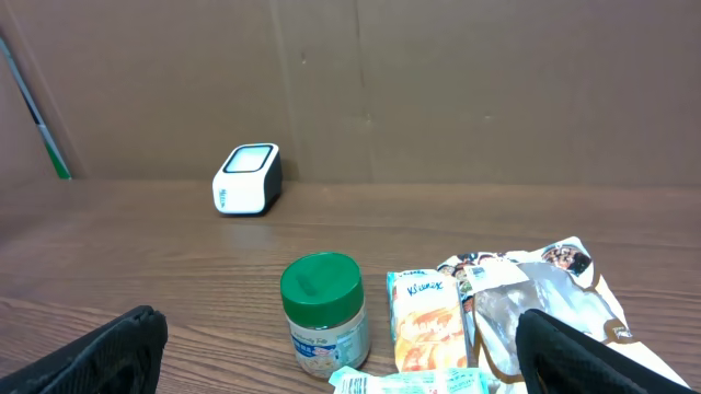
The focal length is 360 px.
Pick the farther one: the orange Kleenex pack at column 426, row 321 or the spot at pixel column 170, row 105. spot at pixel column 170, row 105
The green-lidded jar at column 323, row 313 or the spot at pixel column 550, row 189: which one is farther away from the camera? spot at pixel column 550, row 189
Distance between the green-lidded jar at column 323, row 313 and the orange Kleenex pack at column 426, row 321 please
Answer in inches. 3.2
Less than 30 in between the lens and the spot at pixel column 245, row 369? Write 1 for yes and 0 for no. 1
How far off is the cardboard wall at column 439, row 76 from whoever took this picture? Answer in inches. 21.3
